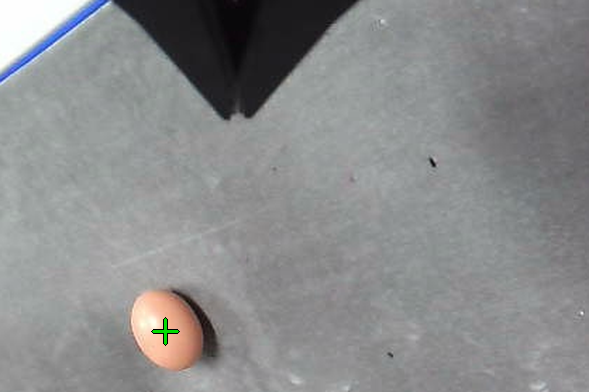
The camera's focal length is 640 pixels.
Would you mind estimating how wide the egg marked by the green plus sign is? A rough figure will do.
Maybe 0.05 metres.

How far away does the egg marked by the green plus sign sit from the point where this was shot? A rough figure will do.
0.43 metres or so.

